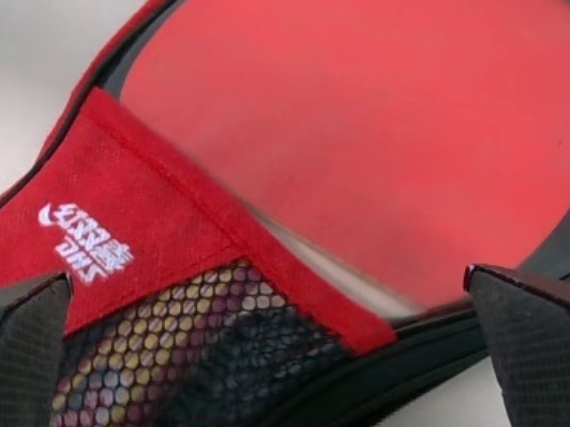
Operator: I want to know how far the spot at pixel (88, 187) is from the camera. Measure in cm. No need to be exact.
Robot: roughly 17 centimetres
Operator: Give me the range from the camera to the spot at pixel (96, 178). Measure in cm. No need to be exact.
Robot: roughly 17 centimetres
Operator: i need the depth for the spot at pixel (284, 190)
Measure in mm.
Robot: roughly 176 millimetres
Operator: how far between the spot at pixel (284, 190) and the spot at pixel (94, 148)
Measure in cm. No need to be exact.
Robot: roughly 6 centimetres
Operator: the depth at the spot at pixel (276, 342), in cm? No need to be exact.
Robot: roughly 14 centimetres
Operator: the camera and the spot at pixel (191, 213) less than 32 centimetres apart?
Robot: yes
